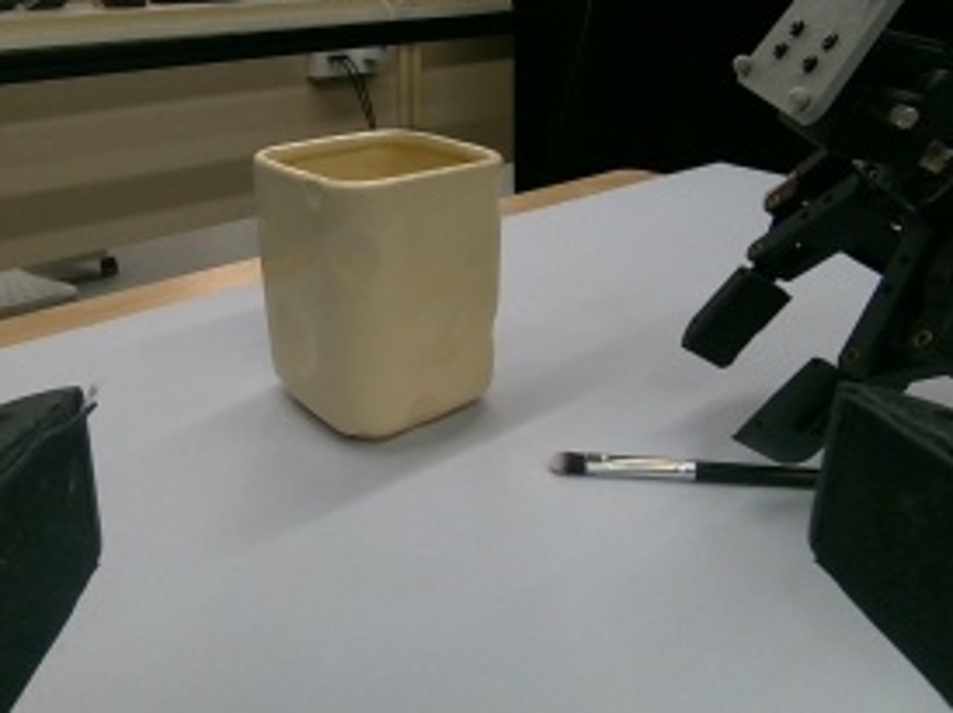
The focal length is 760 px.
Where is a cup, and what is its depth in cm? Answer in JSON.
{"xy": [373, 199], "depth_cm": 26.2}
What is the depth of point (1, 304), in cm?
179.4
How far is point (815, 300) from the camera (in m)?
0.428
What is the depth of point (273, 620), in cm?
23.1
